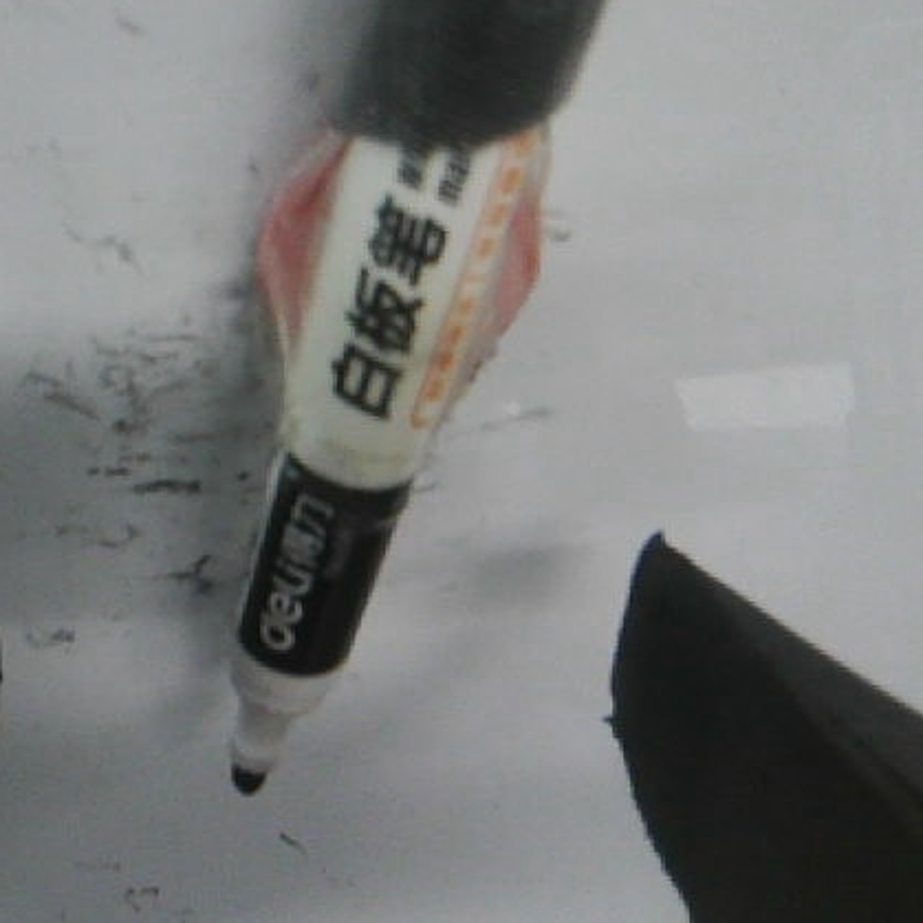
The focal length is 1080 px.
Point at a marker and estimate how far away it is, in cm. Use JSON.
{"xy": [399, 245], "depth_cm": 9.3}
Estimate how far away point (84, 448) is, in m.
0.137
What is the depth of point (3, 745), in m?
0.171
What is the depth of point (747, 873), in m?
0.087
